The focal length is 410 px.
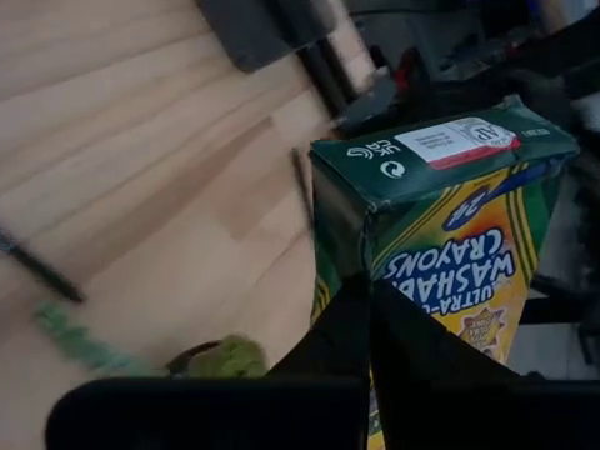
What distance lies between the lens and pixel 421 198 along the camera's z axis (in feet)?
0.323

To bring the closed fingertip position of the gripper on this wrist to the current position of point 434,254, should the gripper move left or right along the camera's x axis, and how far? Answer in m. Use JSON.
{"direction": "right", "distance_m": 0.018}

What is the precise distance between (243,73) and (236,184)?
14.5 centimetres

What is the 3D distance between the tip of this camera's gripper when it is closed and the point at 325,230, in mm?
22

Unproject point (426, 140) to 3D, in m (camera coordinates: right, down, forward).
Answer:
(0.036, -0.024, 0.114)

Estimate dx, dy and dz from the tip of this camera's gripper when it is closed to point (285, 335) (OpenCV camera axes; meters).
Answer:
(-0.035, 0.108, 0.362)

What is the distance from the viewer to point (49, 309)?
12.45 inches

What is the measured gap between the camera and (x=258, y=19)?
47.9 centimetres

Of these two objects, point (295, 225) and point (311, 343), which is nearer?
point (311, 343)

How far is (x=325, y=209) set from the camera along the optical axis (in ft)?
0.362

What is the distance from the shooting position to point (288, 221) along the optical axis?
0.508 meters

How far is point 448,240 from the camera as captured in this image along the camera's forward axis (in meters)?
0.109

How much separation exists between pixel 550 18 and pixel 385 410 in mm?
2245

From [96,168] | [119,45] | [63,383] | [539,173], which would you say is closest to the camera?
[539,173]

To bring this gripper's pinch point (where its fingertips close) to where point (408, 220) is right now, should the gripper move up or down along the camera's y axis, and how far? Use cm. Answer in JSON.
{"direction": "up", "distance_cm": 2.1}

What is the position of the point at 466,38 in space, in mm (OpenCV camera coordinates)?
(1241, -1390, 2914)

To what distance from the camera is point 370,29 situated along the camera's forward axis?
2.300 m

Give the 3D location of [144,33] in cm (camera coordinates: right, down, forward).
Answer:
(-15.5, -19.2, 41.8)

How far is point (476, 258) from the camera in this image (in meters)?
0.117

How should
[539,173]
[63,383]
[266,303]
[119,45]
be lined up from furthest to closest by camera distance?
[266,303] → [119,45] → [63,383] → [539,173]

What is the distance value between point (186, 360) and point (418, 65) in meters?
2.227

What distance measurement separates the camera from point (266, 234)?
47.9 cm

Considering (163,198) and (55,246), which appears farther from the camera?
(163,198)

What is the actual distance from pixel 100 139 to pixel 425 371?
0.377 meters

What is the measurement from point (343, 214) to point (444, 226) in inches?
1.10

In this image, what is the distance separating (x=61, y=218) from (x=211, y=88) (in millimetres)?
216

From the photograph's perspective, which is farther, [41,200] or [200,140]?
[200,140]
